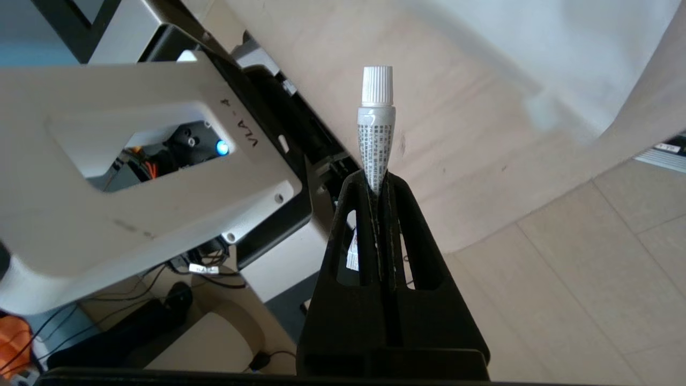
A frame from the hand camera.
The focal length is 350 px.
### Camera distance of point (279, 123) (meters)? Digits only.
0.43

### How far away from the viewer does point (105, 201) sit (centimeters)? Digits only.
22

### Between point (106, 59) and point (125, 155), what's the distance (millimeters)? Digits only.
116

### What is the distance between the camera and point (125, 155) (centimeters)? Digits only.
42

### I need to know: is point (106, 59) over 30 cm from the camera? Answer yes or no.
Yes

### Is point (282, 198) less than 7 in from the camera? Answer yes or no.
No

